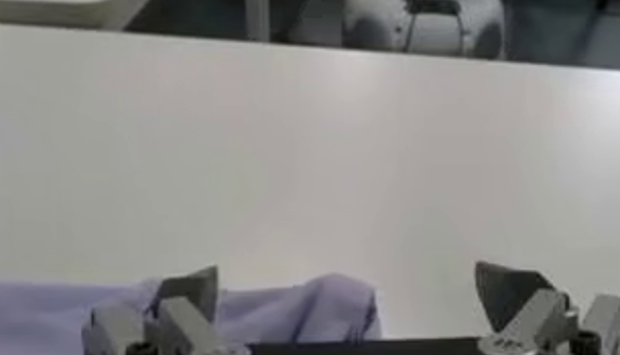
The camera's distance to the surface at column 482, row 147 comes out to 47.7 centimeters.
How much farther the surface at column 220, row 47 is than the surface at column 249, row 268 from the camera: 24.2 centimeters.
Going straight from the surface at column 468, row 17 to the surface at column 482, row 147 covers 185.1 centimeters.
Looking through the camera, the surface at column 110, row 124 is about 49.7 centimeters away.
In this photo, of the surface at column 616, row 5 and the surface at column 468, row 17, the more distant one is the surface at column 616, row 5.
The camera is separated from the surface at column 55, row 179 by 43.9 centimeters.
Straight-line distance, the surface at column 55, row 179 to the surface at column 110, row 124: 7.2 centimeters.
Measured point to point, the surface at column 616, row 5 and the surface at column 249, row 268 are 320.5 centimeters apart.
